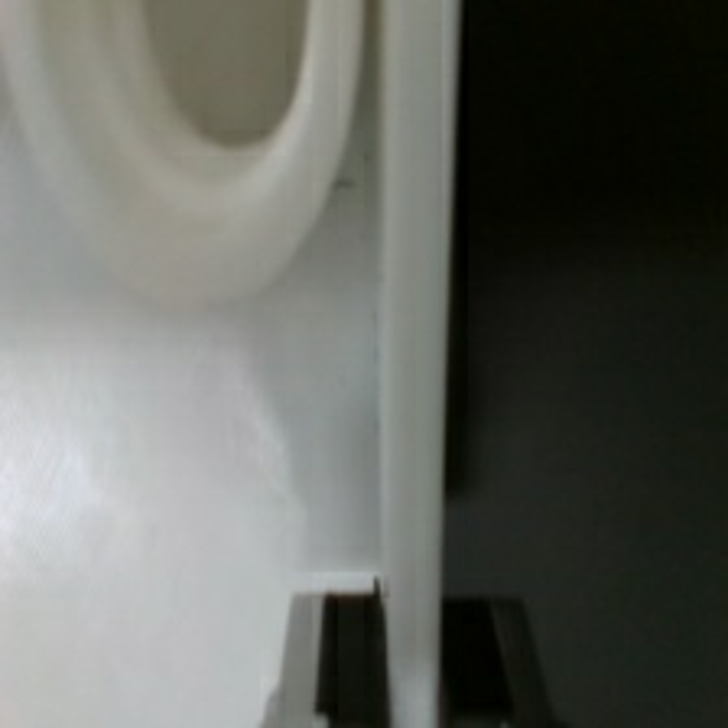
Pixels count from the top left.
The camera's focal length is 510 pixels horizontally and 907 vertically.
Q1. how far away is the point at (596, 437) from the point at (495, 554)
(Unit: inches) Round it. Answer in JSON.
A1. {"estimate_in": 1}

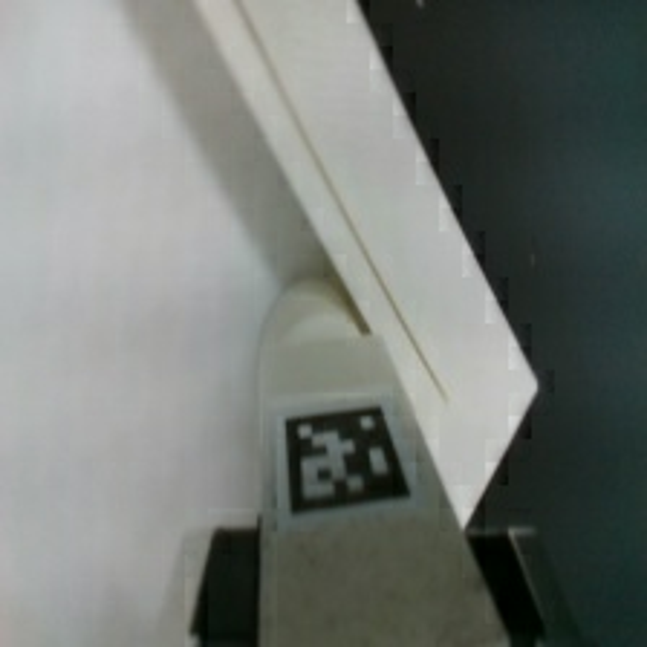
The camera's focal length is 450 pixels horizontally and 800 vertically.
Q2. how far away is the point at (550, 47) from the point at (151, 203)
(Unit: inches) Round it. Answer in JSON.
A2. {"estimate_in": 5}

